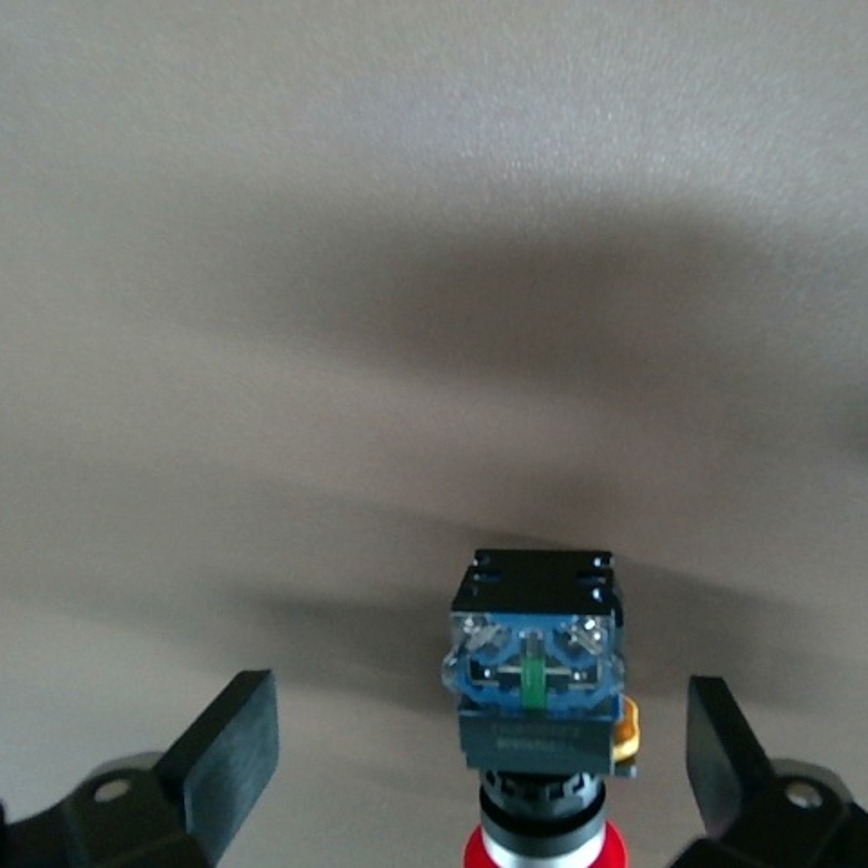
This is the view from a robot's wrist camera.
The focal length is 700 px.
Fingertips to the button seen at (534, 679): how far?
Answer: Approx. 3 centimetres.
